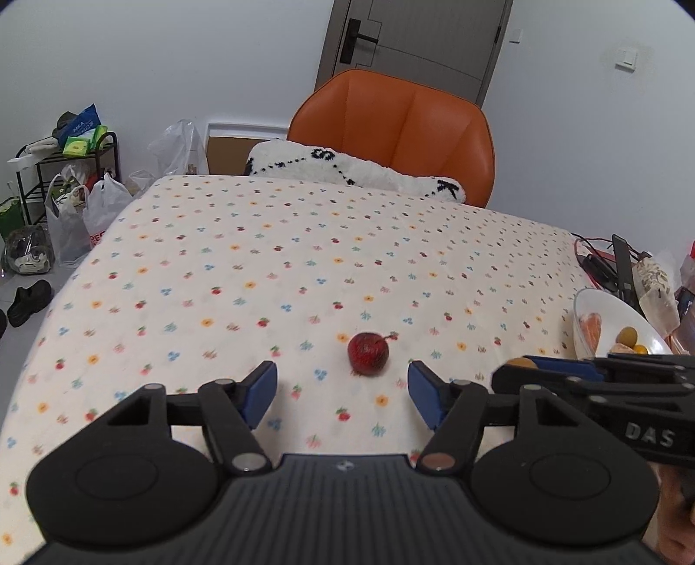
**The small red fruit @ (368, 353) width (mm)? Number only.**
25

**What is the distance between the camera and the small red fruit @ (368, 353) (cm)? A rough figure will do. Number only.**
19

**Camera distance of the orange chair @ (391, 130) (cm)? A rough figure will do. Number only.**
70

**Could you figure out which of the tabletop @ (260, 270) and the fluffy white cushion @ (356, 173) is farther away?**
fluffy white cushion

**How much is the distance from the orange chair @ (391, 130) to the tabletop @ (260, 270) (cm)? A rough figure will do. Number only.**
61

